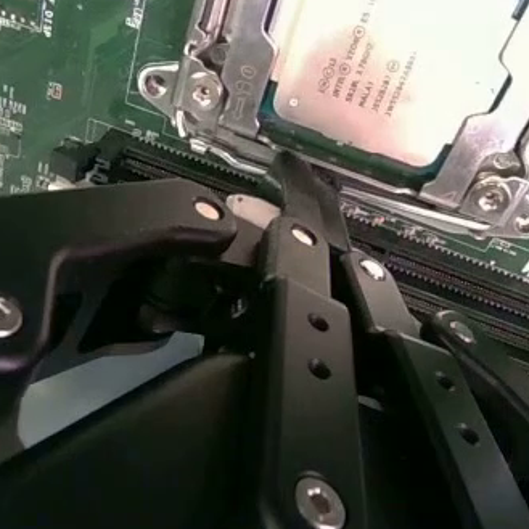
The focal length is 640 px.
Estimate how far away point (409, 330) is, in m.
0.115
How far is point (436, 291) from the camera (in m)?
0.167
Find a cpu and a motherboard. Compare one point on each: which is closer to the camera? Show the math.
Cpu: at (409, 44), depth ~ 12.9 cm
Motherboard: at (16, 23), depth ~ 15.4 cm
Comparison: 12.9 < 15.4
Closer: cpu
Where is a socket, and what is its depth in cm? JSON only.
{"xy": [225, 5], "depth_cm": 13.5}
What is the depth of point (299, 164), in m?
0.151
